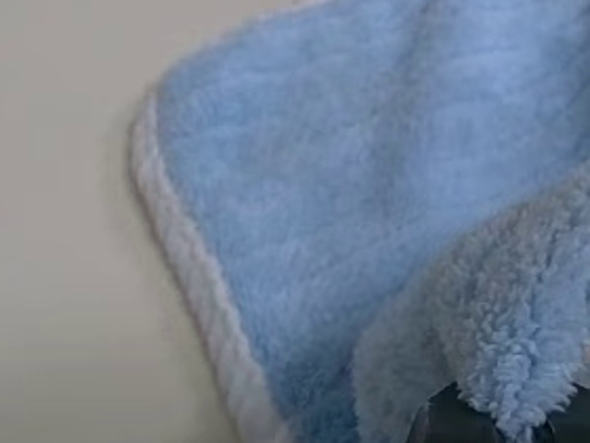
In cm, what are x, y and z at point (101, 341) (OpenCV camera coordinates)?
(-3.8, 2.4, 17.1)

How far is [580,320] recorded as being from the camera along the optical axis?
80mm

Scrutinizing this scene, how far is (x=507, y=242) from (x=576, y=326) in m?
0.012

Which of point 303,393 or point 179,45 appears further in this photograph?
point 179,45

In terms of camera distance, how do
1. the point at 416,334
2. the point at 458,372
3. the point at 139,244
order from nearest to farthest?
the point at 458,372
the point at 416,334
the point at 139,244

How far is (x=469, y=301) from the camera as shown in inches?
3.34

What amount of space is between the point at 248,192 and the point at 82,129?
1.93 inches

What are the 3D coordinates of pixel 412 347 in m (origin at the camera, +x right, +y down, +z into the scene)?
(0.018, 0.019, 0.124)

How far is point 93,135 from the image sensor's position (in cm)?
20.9

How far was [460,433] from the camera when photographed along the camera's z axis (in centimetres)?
7.3

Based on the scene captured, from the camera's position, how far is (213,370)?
0.527ft

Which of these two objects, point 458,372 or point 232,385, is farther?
point 232,385

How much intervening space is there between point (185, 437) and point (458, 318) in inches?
3.26

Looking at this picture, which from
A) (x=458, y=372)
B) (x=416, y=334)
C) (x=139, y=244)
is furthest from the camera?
(x=139, y=244)

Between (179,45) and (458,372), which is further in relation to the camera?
(179,45)

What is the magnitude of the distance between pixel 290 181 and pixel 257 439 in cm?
6.1

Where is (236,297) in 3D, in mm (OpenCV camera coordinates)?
(-11, 15, 170)

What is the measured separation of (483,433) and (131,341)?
10.9cm

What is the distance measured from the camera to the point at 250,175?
19.0cm

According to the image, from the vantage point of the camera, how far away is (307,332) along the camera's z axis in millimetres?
161

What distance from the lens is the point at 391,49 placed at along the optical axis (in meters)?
0.206

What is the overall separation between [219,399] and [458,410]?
0.087 meters

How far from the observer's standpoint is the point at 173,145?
0.660 ft
